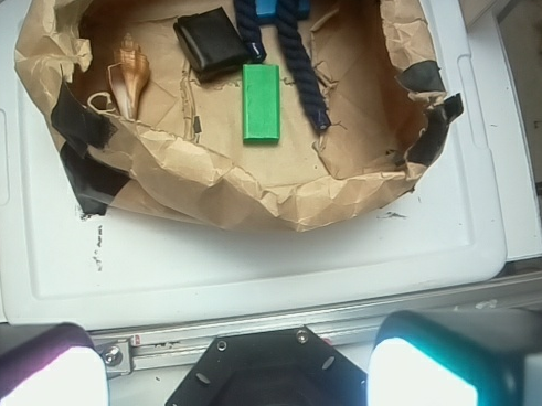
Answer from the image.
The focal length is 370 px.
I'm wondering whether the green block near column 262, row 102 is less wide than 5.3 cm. yes
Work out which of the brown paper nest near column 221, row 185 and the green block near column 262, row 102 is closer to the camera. the brown paper nest
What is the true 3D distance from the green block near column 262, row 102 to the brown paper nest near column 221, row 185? 12.8 cm
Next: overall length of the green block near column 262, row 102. 6.3 cm
